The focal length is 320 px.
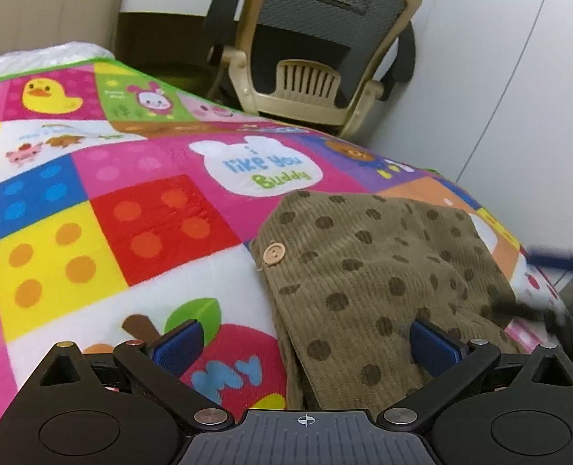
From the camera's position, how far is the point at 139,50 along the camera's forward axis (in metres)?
1.135

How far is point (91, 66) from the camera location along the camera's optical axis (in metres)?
0.545

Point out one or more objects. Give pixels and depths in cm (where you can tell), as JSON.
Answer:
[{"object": "wooden button", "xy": [273, 255]}, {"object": "olive-brown corduroy garment", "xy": [369, 262]}, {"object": "bright cartoon play mat", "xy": [132, 220]}, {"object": "beige padded panel", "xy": [37, 9]}, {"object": "beige mesh office chair", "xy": [322, 43]}, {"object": "white wall", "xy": [541, 91], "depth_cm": 50.8}]

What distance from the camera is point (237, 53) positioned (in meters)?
0.779

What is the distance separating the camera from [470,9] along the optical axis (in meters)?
0.645

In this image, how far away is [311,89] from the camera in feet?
2.920

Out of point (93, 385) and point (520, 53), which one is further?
point (520, 53)

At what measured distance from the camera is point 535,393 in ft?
0.178

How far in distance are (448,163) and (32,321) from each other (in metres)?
0.920

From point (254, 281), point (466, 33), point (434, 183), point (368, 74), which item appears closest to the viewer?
point (254, 281)

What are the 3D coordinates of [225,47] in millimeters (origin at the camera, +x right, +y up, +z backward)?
(-170, 497, -767)

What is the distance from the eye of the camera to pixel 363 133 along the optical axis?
1162 millimetres

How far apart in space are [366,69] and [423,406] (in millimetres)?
1031

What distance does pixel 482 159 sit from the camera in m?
0.697

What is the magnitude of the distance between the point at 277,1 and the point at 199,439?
91.2 cm

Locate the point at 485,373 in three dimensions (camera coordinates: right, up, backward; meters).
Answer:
(0.056, -0.040, -0.074)

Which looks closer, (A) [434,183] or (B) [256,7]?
(A) [434,183]

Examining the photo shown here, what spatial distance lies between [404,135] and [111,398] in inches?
41.55
